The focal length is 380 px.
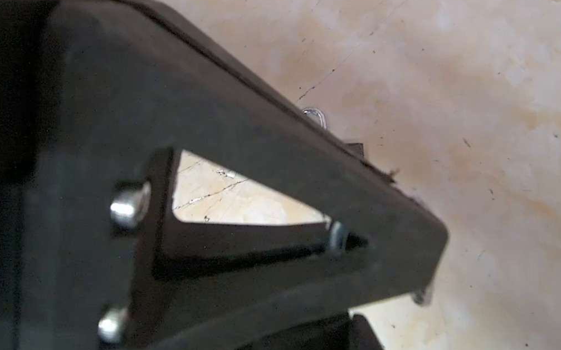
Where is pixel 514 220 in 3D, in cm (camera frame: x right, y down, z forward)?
(15.1, 2.6, 24.9)

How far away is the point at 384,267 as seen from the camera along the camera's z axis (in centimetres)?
8.0

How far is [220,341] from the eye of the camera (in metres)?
0.075

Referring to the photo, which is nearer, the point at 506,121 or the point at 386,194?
the point at 386,194

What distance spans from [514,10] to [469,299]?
0.204 metres

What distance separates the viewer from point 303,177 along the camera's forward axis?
0.065 meters

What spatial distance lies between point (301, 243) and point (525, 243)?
21.7 centimetres

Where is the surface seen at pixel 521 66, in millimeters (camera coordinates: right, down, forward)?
(177, -75, 269)

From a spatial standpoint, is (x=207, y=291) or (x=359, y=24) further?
(x=359, y=24)

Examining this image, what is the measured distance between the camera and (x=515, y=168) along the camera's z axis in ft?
0.838

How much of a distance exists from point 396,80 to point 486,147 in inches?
2.97

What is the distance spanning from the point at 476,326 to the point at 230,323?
21.7 cm

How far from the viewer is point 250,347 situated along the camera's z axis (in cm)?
8.5

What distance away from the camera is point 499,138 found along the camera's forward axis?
261 mm

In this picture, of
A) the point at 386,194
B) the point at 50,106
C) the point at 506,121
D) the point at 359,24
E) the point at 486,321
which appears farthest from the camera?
the point at 359,24

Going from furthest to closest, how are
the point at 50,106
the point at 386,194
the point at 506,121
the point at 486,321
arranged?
1. the point at 506,121
2. the point at 486,321
3. the point at 386,194
4. the point at 50,106

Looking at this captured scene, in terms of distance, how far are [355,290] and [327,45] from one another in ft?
0.810

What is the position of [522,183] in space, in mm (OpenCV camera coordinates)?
(161, 4, 253)

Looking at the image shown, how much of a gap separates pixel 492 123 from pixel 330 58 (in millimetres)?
125

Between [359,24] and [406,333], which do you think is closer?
[406,333]

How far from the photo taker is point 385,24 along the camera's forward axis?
292 mm

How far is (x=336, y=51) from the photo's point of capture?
11.54 inches

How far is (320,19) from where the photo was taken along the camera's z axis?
30.2 centimetres
